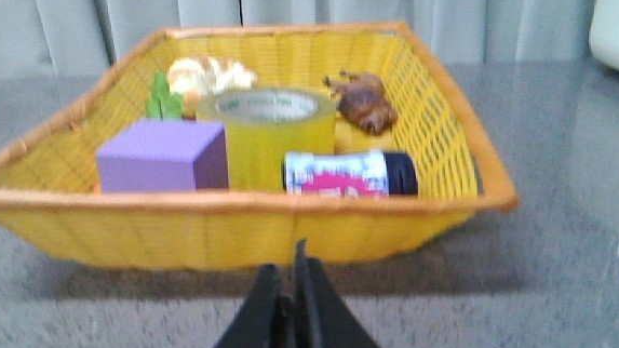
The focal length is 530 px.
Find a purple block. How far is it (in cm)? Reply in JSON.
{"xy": [162, 157], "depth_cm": 30.0}
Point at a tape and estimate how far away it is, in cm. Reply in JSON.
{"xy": [266, 133], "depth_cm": 37.0}
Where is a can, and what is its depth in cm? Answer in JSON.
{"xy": [350, 175], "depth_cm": 31.1}
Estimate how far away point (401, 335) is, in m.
0.261
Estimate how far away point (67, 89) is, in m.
0.719
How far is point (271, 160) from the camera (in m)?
0.378
